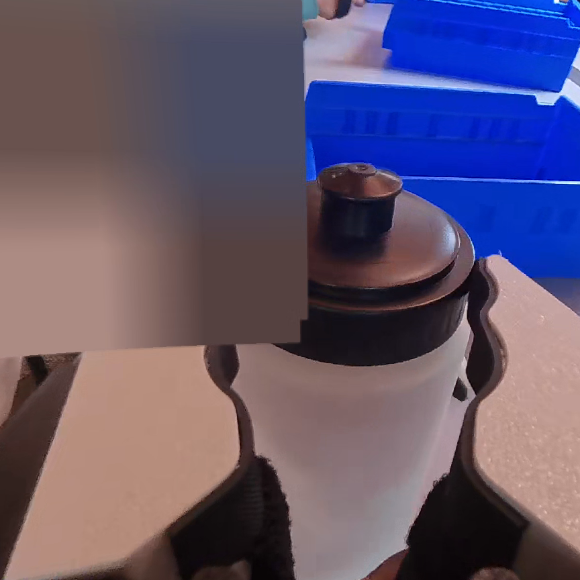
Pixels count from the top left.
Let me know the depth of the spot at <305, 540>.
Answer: ~171 millimetres
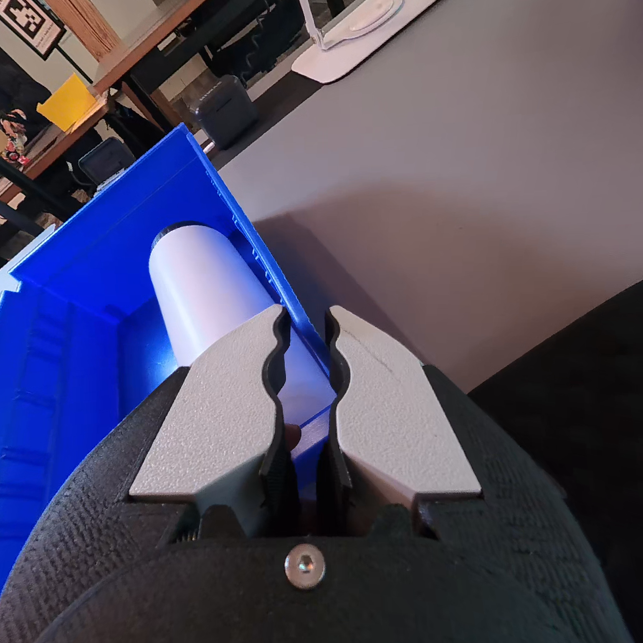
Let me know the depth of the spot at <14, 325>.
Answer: ~262 millimetres
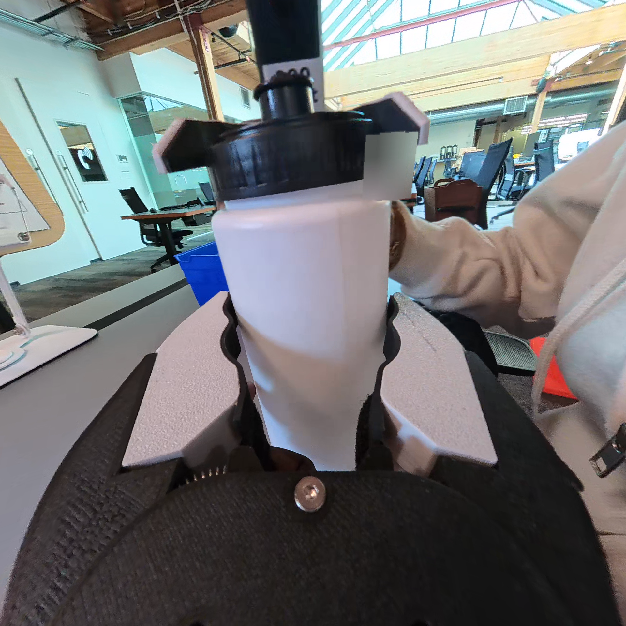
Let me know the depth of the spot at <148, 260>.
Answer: ~4060 millimetres
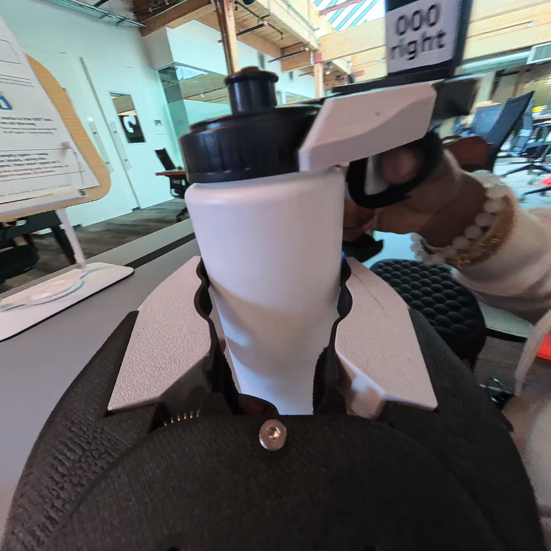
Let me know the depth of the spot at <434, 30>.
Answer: ~132 millimetres
